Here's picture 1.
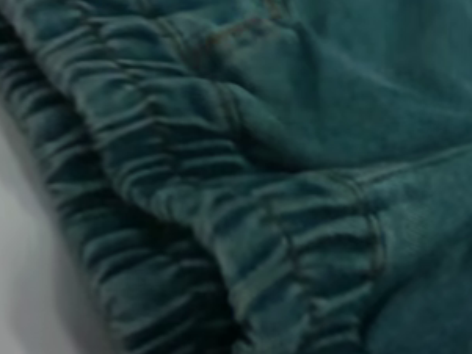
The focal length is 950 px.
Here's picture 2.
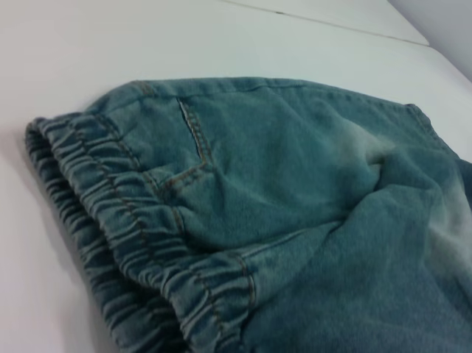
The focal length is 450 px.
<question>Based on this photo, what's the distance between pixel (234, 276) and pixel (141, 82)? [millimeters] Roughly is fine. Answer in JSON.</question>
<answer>{"answer_mm": 158}</answer>
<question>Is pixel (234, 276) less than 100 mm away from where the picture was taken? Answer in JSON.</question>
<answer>{"answer": false}</answer>
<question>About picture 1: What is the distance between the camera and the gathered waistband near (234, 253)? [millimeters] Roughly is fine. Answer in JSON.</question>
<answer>{"answer_mm": 219}</answer>
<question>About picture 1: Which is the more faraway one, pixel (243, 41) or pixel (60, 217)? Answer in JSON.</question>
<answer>{"answer": "pixel (243, 41)"}</answer>
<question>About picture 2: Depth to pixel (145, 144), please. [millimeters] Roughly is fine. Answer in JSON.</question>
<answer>{"answer_mm": 275}</answer>
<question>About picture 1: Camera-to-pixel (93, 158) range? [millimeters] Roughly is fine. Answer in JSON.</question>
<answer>{"answer_mm": 236}</answer>
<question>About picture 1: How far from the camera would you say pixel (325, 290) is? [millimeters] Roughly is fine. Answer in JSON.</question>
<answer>{"answer_mm": 229}</answer>
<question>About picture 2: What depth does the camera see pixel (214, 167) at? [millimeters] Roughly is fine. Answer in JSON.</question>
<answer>{"answer_mm": 295}</answer>
